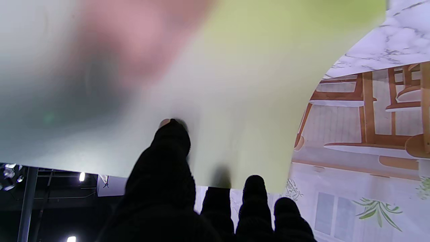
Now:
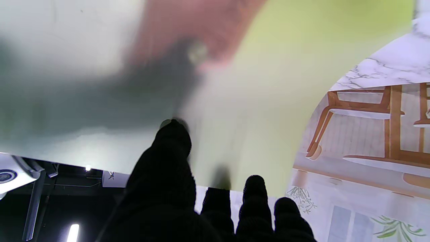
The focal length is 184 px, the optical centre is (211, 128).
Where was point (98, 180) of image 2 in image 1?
[93, 190]
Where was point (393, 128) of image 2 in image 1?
[367, 114]
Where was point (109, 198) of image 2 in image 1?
[105, 207]
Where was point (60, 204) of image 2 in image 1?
[55, 218]
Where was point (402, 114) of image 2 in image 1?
[374, 100]
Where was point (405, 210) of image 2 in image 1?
[383, 191]
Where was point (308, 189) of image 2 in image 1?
[294, 178]
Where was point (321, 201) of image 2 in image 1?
[306, 189]
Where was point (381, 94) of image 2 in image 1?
[354, 83]
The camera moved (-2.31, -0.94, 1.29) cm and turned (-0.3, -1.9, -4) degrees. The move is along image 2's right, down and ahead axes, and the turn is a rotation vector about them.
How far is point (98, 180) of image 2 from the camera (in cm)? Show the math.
Match in image 1: (93, 190)
Lens distortion: small
Without the rotation = (93, 190) rotated by (0.3, 1.9, 4) degrees = (98, 180)
Parallax in x = 98 - 98 = 0 px, too small to triangulate
Depth by eye ≈ 474.4 cm
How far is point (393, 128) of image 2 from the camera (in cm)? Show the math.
Match in image 1: (367, 114)
Lens distortion: small
Without the rotation = (367, 114) rotated by (0.3, 1.9, 4) degrees = (378, 124)
Parallax in x = 378 - 393 = -15 px
Pixels from centre = 378 - 211 = 167 px
Depth = (focal length * move right - pixels from centre * move ahead) / parallax = (184 * (-2.31) - 167 * 1.29) / (-15) = (-425.04 - 215.43) / (-15) = -640.47 / (-15) = 42.7 cm
